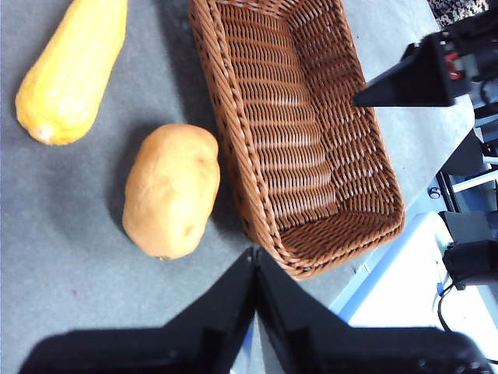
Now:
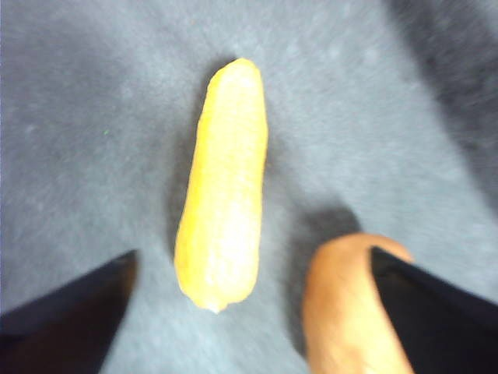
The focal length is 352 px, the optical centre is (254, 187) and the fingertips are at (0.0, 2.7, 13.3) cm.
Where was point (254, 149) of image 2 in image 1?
[112, 36]
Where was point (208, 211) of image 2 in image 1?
[64, 52]
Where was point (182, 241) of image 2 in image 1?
[33, 69]
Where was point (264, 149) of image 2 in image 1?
[119, 45]
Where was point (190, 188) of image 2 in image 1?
[50, 39]
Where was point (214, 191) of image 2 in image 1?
[73, 42]
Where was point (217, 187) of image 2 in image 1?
[76, 41]
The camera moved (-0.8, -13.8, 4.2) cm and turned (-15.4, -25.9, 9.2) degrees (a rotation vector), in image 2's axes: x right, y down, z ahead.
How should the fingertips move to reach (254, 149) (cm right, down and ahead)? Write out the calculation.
Same point in image 1: (112, 36)
Lens distortion: small
With the camera's turn undone = (112, 36) rotated by (15.4, 25.9, -9.2) degrees = (239, -57)
Disparity in y = -57 - 149 = -206 px
Pixels from centre = -57 - 187 = -244 px
Depth = (focal length * move down - pixels from centre * move ahead) / disparity = (352 * (-13.8) - (-244) * 4.2) / (-206) = (-4857.6 - (-1024.8)) / (-206) = -3832.8 / (-206) = 18.6 cm
Right of the camera = (x - centre x) * depth / focal length = (254 - 254) * 18.6 / 352 = 0.0 cm
Down from the camera = (y - centre y) * depth / focal length = (149 - 187) * 18.6 / 352 = -2.0 cm
Offset = (right, down, depth) - fingertips = (0.0, -2.0, 18.6) - (0.0, 2.7, 13.3) = (0.0, -4.7, 5.3) cm
Would the fingertips close on that exact spot? no
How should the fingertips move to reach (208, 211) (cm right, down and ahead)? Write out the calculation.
Same point in image 1: (64, 52)
Lens distortion: small
With the camera's turn undone = (64, 52) rotated by (15.4, 25.9, -9.2) degrees = (202, -21)
Disparity in y = -21 - 211 = -232 px
Pixels from centre = -21 - 187 = -208 px
Depth = (focal length * move down - pixels from centre * move ahead) / disparity = (352 * (-13.8) - (-208) * 4.2) / (-232) = (-4857.6 - (-873.6)) / (-232) = -3984 / (-232) = 17.2 cm
Right of the camera = (x - centre x) * depth / focal length = (208 - 254) * 17.2 / 352 = -2.2 cm
Down from the camera = (y - centre y) * depth / focal length = (211 - 187) * 17.2 / 352 = 1.2 cm
Offset = (right, down, depth) - fingertips = (-2.2, 1.2, 17.2) - (0.0, 2.7, 13.3) = (-2.2, -1.5, 3.9) cm
Would the fingertips close on that exact spot? no
